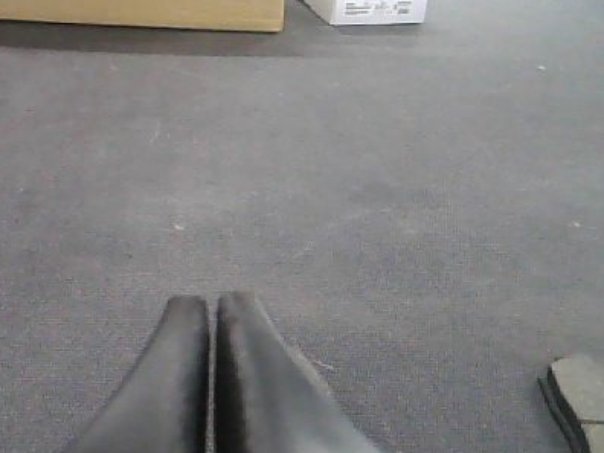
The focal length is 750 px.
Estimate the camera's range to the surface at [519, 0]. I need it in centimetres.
126.8 cm
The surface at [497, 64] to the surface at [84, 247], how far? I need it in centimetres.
61.7 cm
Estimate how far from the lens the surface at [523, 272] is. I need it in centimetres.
49.1 cm
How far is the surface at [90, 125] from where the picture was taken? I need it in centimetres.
64.9 cm
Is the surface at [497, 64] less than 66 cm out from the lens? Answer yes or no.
No
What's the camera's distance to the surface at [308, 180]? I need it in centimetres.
58.2 cm
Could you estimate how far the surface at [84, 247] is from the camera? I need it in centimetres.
46.7 cm
